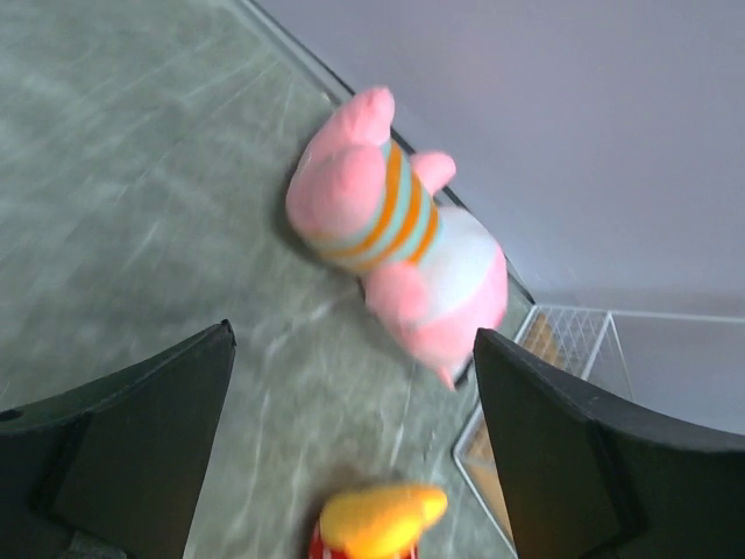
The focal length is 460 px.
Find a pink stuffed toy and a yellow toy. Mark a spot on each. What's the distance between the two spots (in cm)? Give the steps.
Pink stuffed toy: at (427, 262), depth ≈ 26.1 cm
Yellow toy: at (378, 523), depth ≈ 24.8 cm
Gap in the image plane ≈ 14.6 cm
Depth gap = 26.1 - 24.8 = 1.3 cm
Distance = sqrt(gap in the image plane^2 + depth gap^2) = sqrt(14.6^2 + 1.3^2) = 14.7 cm
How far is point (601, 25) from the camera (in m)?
0.208
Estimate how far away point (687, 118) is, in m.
0.240
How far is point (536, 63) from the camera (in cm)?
23.9
